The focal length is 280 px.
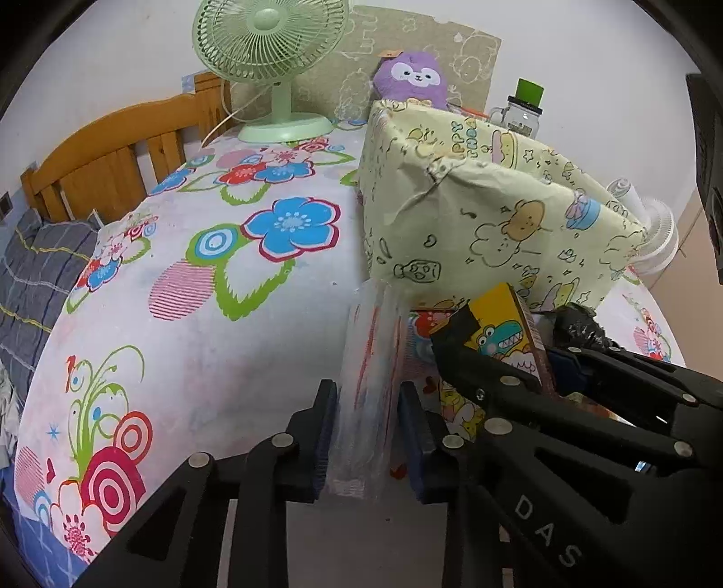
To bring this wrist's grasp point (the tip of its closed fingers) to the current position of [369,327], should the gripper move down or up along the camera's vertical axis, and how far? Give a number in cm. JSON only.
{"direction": "up", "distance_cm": 3.0}

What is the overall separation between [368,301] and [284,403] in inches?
2.52

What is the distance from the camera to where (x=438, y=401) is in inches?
5.31

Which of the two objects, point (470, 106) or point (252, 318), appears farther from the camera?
point (470, 106)

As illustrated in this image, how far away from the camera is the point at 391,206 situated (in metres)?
0.112

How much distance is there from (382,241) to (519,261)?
7.5 centimetres

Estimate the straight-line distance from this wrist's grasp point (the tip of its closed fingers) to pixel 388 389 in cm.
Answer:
2.5

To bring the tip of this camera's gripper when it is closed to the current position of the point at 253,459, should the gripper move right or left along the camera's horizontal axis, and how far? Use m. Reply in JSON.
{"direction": "left", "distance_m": 0.031}

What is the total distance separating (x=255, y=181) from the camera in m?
0.268

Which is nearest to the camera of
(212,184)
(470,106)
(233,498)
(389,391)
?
(233,498)

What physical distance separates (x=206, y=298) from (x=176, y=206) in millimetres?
160

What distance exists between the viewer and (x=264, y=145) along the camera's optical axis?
35.5 cm

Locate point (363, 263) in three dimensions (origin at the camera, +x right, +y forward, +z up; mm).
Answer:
(-1, 195, 38)

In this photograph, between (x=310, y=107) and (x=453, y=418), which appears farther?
(x=310, y=107)

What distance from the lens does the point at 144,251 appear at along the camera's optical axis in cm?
18.6

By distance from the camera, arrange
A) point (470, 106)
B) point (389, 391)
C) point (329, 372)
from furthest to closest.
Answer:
point (470, 106) → point (329, 372) → point (389, 391)

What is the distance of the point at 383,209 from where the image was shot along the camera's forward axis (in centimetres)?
12.1

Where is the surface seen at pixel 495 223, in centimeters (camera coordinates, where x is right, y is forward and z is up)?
(5.9, 11.2, 4.2)

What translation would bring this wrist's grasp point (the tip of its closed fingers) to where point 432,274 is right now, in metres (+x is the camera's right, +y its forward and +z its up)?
(0.034, 0.006, 0.056)

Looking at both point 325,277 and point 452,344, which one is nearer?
point 452,344

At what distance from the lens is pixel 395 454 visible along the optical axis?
0.385 feet

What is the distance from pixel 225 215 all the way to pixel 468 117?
240mm

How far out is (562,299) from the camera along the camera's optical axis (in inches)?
6.49

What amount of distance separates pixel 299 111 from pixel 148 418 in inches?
24.04

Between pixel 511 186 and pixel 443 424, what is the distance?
0.097 m

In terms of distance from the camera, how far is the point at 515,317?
0.105 metres

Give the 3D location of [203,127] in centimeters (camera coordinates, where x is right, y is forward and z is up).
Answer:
(-34.8, 42.0, 40.7)
